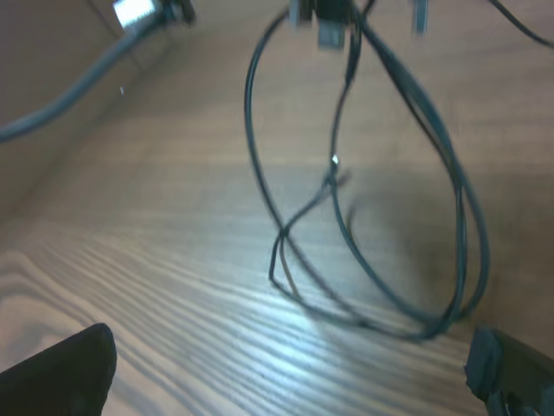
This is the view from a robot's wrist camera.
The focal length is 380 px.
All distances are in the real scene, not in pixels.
Distance, point (x=456, y=26) to point (x=322, y=82)? -> My estimate is 15.9 centimeters.
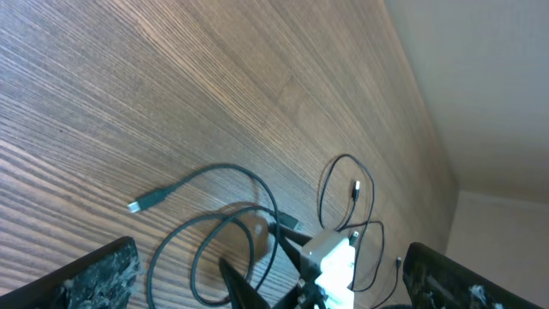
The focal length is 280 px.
Distance, point (x=486, y=254) to point (x=337, y=125)? -> My estimate is 83.6 centimeters.
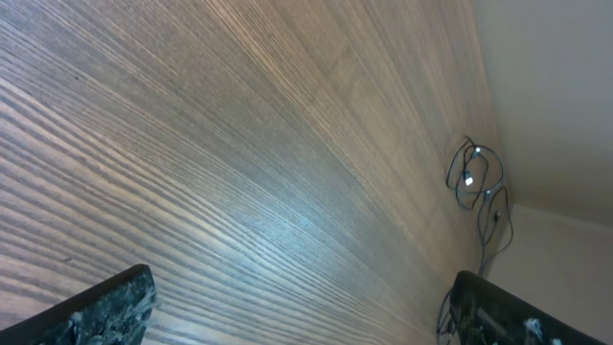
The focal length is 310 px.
Distance, point (x=339, y=247) to point (x=176, y=120)? -> My estimate is 25.8 centimeters.
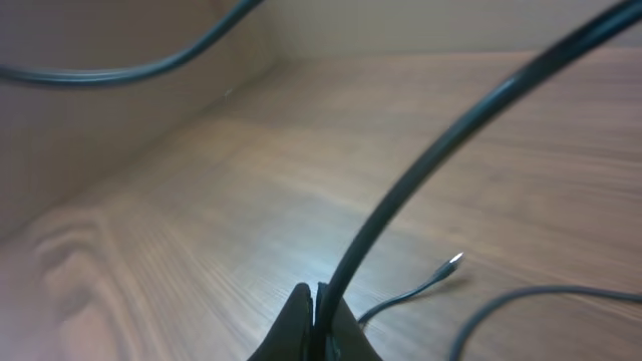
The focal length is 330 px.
Distance, point (x=285, y=20) to point (x=547, y=132)? -> My estimate is 60.7 centimeters.
